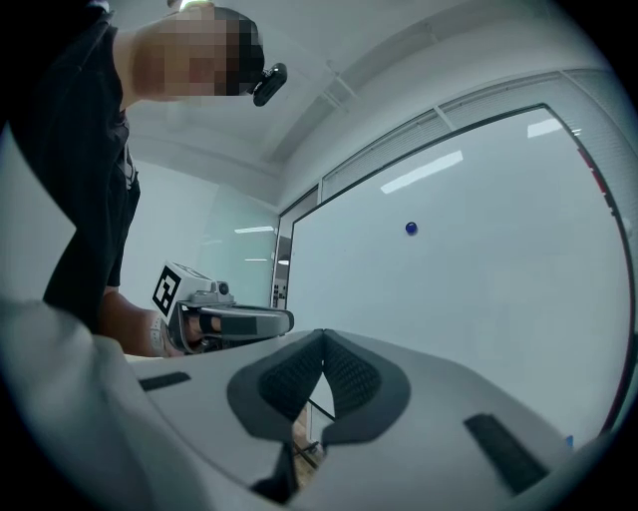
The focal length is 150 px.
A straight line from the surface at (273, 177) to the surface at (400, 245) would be 254.4 cm long.
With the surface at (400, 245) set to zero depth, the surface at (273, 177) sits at 194.3 cm.
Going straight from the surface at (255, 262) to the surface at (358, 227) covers 153.2 cm.
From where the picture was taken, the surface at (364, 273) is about 45.3 cm away.
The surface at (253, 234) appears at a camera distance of 176.6 cm.
